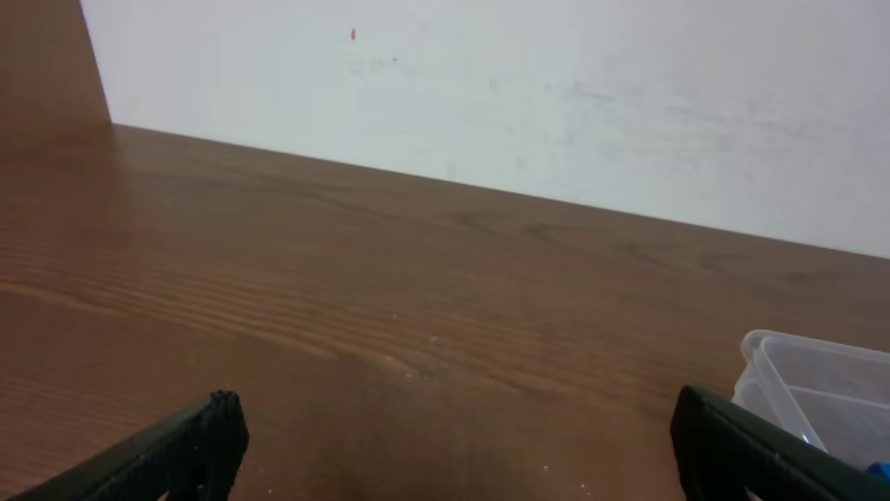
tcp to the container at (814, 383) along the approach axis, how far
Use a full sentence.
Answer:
For the fingertips to be even with the container at (814, 383), the arm must advance 12.7 cm.
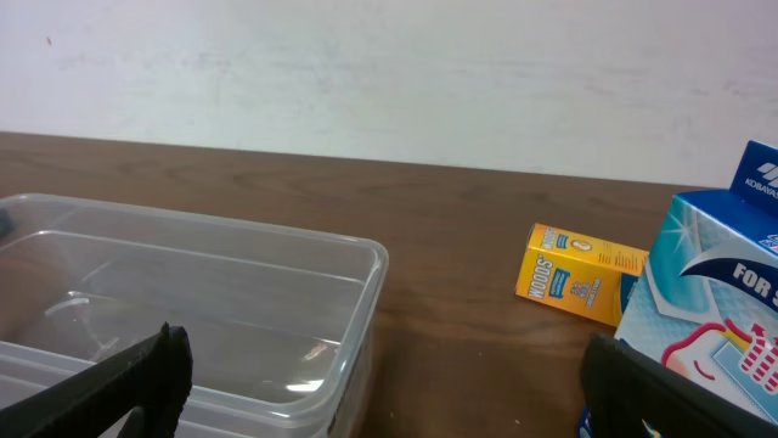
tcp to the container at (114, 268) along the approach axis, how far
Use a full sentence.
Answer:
For the fingertips to be even with the container at (114, 268), the arm must advance 20.5 cm.
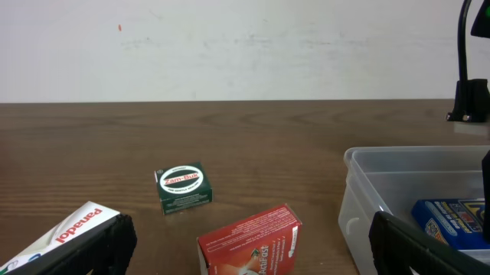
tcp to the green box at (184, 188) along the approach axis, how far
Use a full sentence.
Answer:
For the fingertips to be even with the green box at (184, 188), the arm must advance 18.3 cm.
